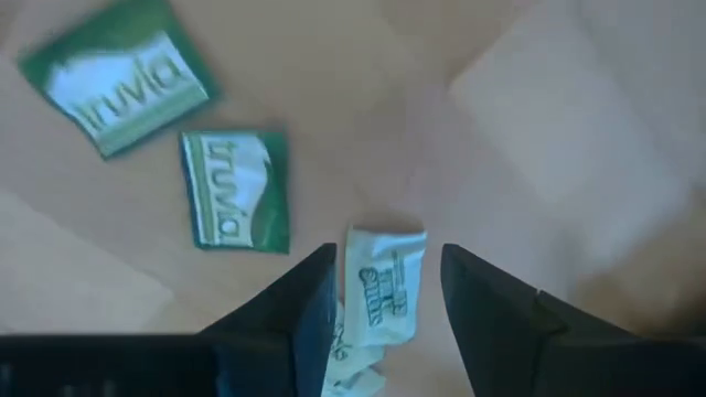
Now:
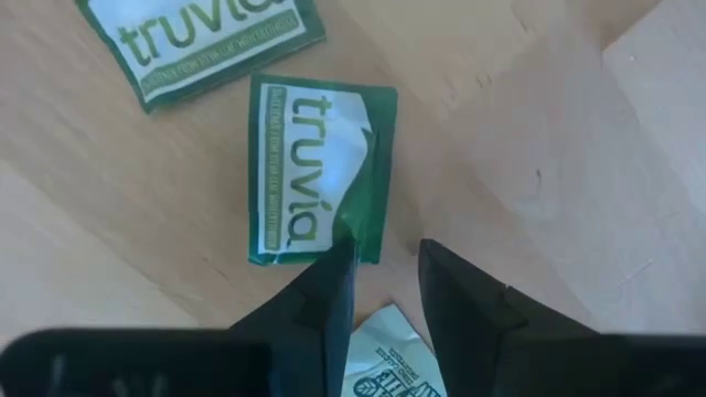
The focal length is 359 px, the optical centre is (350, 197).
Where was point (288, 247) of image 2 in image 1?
[220, 240]
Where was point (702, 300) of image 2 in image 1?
[543, 263]
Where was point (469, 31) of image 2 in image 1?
[333, 83]
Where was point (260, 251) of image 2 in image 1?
[202, 242]
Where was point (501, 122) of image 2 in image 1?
[368, 148]
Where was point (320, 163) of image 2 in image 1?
[234, 185]
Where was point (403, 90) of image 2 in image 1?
[288, 131]
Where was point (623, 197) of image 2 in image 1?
[474, 195]
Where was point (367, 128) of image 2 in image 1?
[267, 160]
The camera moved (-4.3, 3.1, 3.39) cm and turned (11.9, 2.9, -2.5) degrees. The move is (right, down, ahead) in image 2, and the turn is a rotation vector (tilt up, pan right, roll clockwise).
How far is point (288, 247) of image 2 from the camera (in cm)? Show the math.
Match in image 1: (220, 240)
Lens distortion: small
Without the rotation = (220, 240) rotated by (-11.9, -2.9, 2.5) degrees = (189, 314)
Disparity in x = 189 − 288 = -99 px
Pixels from centre = 189 − 350 = -161 px
Depth = (focal length × move right − pixels from centre × move ahead) ÷ disparity = (359 × (-4.3) − (-161) × 3.39) ÷ (-99) = (-1543.7 − (-545.79)) ÷ (-99) = -997.91 ÷ (-99) = 10.1 cm
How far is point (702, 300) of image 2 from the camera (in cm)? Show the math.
Match in image 1: (543, 263)
Lens distortion: small
Without the rotation = (543, 263) rotated by (-11.9, -2.9, 2.5) degrees = (527, 350)
Disparity in x = 527 − 702 = -175 px
Pixels from centre = 527 − 350 = 177 px
Depth = (focal length × move right − pixels from centre × move ahead) ÷ disparity = (359 × (-4.3) − 177 × 3.39) ÷ (-175) = (-1543.7 − 600.03) ÷ (-175) = -2143.73 ÷ (-175) = 12.2 cm
